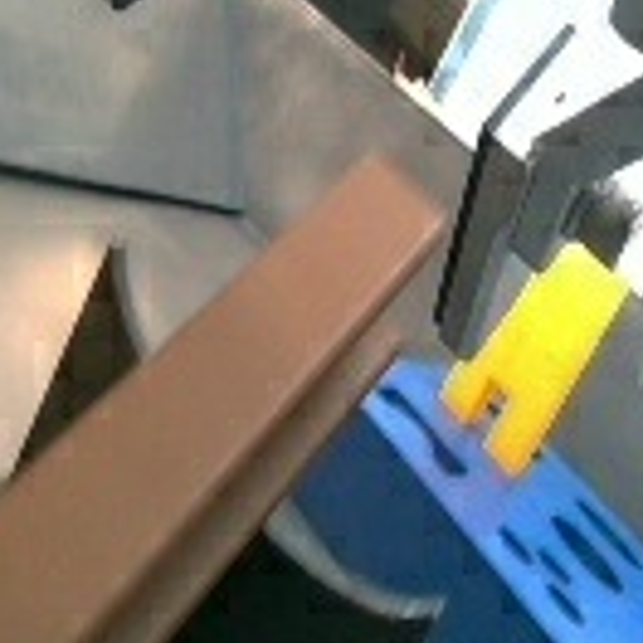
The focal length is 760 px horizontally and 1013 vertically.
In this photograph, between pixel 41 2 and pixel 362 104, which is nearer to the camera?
pixel 41 2

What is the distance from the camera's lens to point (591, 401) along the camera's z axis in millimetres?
589

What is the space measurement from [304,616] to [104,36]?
1.274 feet

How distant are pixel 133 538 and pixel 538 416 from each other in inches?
12.48

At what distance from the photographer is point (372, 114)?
653 mm

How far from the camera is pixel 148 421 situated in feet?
0.51

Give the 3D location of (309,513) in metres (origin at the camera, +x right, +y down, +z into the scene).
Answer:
(-0.006, 0.067, 0.362)

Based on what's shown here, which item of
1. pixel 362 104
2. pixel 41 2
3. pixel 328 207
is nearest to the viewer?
pixel 328 207

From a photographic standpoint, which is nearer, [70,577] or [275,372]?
[70,577]

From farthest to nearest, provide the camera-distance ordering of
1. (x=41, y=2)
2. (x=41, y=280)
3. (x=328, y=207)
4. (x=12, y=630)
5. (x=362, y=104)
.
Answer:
(x=362, y=104), (x=41, y=2), (x=41, y=280), (x=328, y=207), (x=12, y=630)

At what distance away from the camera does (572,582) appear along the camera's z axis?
1.194 feet

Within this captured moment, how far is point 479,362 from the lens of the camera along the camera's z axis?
436 mm

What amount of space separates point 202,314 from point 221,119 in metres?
0.49

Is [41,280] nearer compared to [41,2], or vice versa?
[41,280]

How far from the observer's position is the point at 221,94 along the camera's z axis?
0.65 metres

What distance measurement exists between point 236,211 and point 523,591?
1.334ft

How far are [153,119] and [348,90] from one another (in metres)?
0.19

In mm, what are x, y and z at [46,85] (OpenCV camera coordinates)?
(-166, -107, 441)

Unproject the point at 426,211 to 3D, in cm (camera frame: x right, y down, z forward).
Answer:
(2.8, -2.3, 21.0)

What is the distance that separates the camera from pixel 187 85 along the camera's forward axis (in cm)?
59.8

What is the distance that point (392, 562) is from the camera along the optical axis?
340 millimetres

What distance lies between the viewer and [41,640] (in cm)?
13.0

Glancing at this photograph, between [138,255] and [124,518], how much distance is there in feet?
1.06
